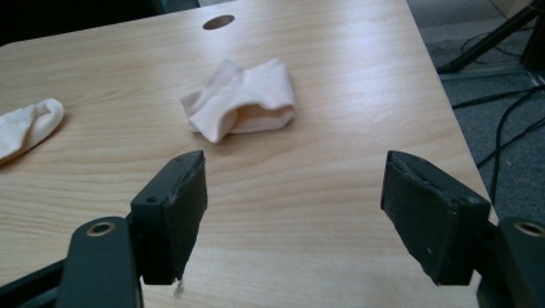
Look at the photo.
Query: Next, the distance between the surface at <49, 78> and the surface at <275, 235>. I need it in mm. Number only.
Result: 446
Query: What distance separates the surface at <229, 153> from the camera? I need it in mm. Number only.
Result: 212
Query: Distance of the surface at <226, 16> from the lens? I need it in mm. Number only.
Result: 426
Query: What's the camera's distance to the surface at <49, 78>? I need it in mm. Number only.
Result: 411
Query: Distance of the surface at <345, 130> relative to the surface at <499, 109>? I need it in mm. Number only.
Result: 1237
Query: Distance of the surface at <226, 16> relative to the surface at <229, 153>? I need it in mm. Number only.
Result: 303
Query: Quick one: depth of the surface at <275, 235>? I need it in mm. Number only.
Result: 157
